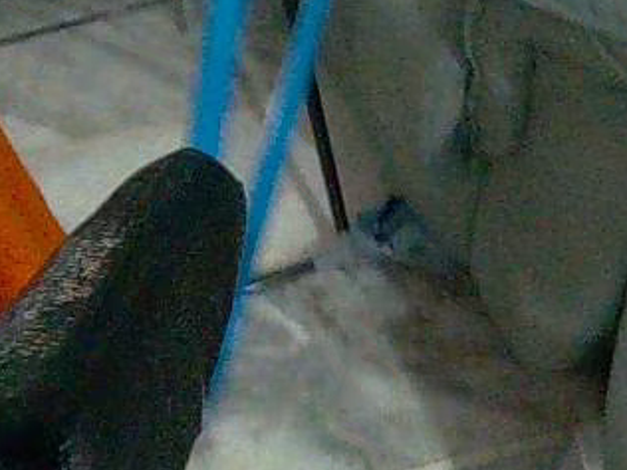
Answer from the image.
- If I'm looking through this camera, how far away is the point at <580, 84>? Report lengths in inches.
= 21.2
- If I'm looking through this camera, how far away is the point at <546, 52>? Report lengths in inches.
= 21.8
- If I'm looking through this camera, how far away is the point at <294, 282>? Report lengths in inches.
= 40.4
